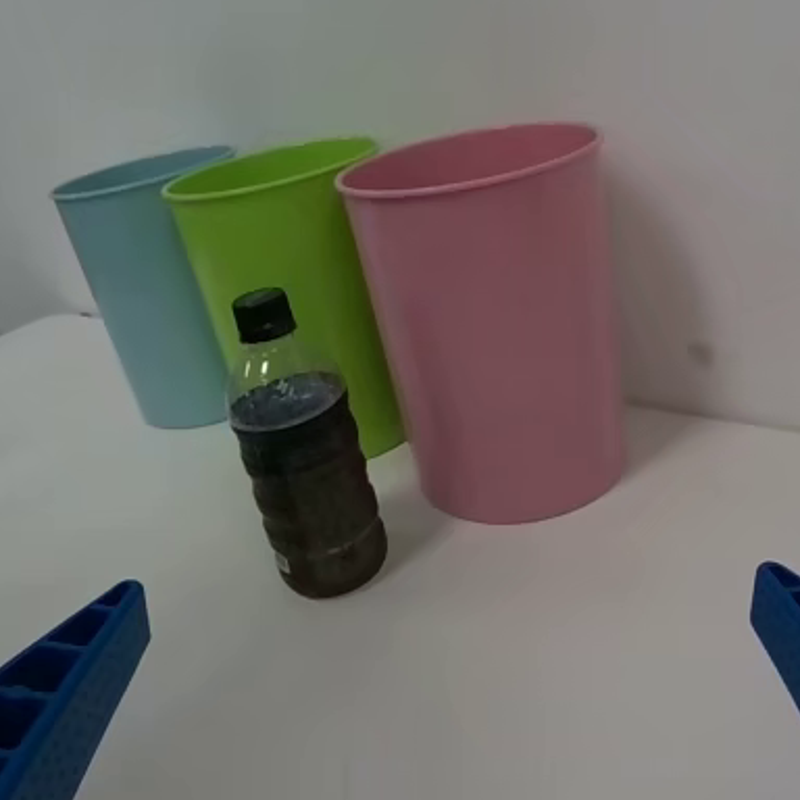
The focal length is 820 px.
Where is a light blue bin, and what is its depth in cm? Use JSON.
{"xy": [140, 288], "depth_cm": 67.1}
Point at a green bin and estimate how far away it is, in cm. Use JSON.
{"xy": [301, 278], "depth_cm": 55.6}
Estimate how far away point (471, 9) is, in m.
0.560
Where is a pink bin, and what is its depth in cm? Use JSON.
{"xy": [496, 317], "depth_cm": 45.9}
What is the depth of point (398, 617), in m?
0.462
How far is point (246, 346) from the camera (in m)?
0.452
